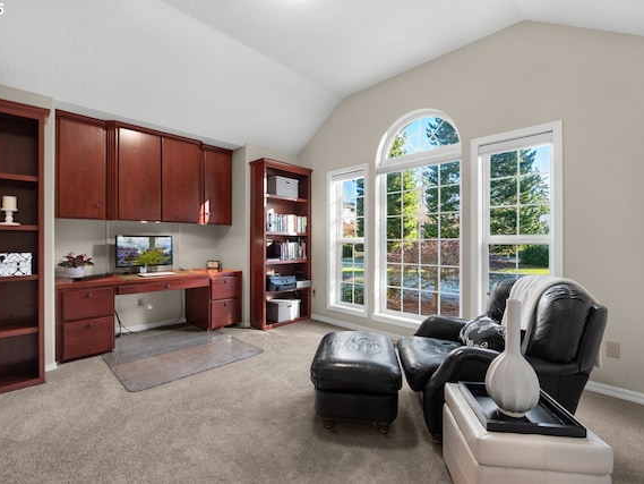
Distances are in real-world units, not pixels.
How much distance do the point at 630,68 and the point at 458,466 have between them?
9.46ft

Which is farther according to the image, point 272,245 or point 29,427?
point 272,245

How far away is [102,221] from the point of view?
12.0 ft

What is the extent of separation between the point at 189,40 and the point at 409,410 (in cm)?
349

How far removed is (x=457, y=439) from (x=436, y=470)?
0.30m

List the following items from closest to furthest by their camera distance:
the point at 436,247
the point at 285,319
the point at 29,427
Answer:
the point at 29,427
the point at 436,247
the point at 285,319

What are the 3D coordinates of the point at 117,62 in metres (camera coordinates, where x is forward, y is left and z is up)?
(2.83, 1.80, 1.57)

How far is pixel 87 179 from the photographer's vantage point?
3233mm

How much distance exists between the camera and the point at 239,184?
169 inches

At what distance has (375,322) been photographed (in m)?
3.93

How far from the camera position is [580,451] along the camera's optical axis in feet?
4.03

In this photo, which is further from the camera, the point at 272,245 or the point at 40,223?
the point at 272,245

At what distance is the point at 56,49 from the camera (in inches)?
101

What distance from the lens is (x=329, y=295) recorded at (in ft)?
14.7

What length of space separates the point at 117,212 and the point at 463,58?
3808mm

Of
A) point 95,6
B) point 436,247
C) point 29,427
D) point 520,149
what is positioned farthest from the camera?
point 436,247

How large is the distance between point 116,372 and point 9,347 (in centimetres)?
91

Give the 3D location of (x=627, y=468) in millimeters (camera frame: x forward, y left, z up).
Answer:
(1680, -1532, -1136)

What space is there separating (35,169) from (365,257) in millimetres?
3377

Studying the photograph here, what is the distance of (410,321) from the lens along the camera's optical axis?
11.9ft

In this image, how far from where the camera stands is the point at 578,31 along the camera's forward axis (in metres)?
2.57

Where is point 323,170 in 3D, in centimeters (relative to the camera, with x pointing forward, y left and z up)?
(452, -1, 98)
